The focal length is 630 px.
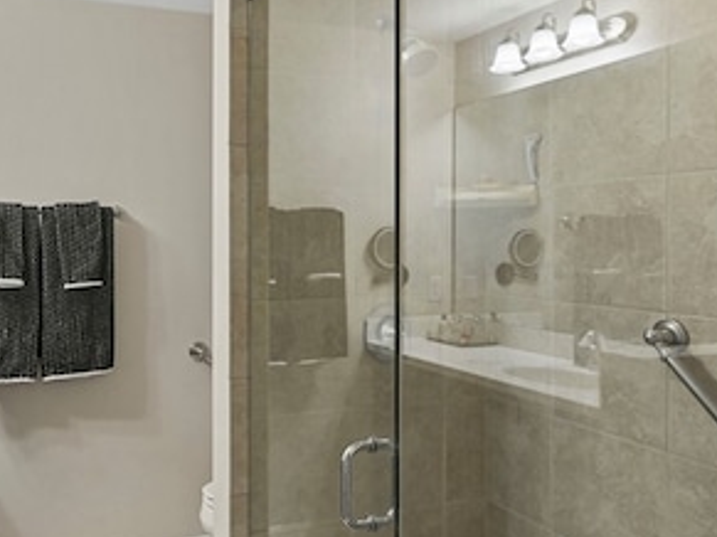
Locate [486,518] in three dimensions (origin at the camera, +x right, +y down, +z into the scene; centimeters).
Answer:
(22, 47, 132)

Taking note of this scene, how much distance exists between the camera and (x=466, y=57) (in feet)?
4.13

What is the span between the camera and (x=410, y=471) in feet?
4.38

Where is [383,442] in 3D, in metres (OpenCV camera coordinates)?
(0.03, 0.36, 1.38)

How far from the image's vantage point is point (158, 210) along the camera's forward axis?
2.61 meters

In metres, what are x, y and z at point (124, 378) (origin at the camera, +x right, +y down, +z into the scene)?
(-1.01, 0.47, 2.56)

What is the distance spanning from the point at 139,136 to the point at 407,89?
161cm

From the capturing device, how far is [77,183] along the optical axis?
2.43 metres

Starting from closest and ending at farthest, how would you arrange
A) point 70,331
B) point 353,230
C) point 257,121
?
point 353,230 → point 257,121 → point 70,331

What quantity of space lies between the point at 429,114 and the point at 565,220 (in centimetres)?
32

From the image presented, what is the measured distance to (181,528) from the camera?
8.89ft

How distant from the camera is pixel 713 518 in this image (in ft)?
3.74

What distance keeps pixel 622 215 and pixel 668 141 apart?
126 mm

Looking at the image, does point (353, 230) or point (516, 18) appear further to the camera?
point (353, 230)

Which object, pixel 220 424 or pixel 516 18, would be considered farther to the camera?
pixel 220 424

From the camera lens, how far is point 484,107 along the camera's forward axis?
1.24 metres

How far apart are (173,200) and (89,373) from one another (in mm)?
815

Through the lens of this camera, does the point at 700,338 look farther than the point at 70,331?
No

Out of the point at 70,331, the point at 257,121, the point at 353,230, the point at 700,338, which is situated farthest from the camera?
the point at 70,331

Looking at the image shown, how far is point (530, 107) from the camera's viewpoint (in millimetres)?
1206

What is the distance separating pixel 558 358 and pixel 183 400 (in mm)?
1891

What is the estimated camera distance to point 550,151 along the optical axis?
119 centimetres

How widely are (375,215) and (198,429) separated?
175 cm
